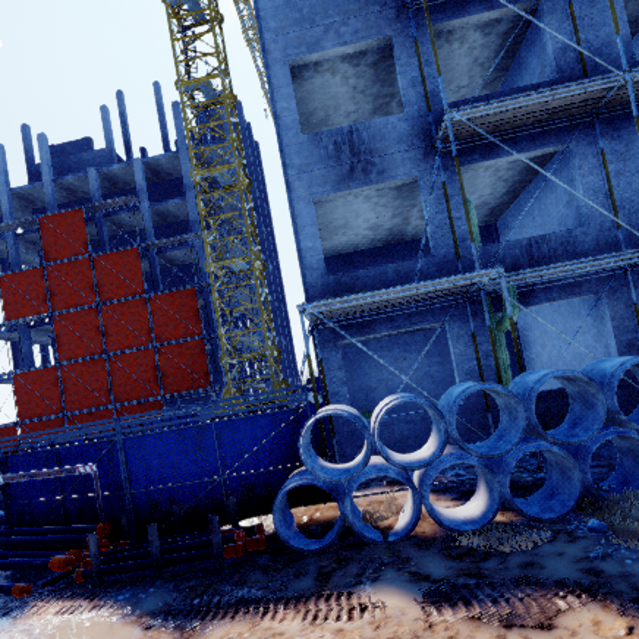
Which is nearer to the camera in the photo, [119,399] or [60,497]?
[60,497]

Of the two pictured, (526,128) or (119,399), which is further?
(119,399)

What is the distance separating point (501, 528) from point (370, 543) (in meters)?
2.04

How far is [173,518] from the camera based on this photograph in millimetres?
9102

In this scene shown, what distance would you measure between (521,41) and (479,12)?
3.08 metres

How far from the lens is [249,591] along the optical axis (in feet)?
21.5

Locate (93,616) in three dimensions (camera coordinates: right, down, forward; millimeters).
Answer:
(-3251, 4268, 6332)

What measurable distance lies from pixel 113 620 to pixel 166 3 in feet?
98.5

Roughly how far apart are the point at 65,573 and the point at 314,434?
17.0 feet

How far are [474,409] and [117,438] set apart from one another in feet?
28.2

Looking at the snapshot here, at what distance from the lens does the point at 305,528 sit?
26.9 feet

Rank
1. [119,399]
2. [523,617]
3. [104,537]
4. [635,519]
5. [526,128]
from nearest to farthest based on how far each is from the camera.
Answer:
[523,617] < [635,519] < [104,537] < [526,128] < [119,399]

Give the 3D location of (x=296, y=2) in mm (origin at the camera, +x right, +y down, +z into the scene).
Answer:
(-657, -8795, 13925)

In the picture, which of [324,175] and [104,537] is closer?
[104,537]

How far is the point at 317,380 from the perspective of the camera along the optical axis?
40.6 meters

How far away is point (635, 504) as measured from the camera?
669 cm

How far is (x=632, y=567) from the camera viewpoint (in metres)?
5.27

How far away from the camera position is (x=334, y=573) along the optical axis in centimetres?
668

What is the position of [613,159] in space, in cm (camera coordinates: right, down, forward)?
(757, -407, 1263)

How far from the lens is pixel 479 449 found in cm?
795

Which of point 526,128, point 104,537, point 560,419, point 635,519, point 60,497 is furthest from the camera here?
point 526,128

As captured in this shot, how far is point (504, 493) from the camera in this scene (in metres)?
7.27

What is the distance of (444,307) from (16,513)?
461 inches
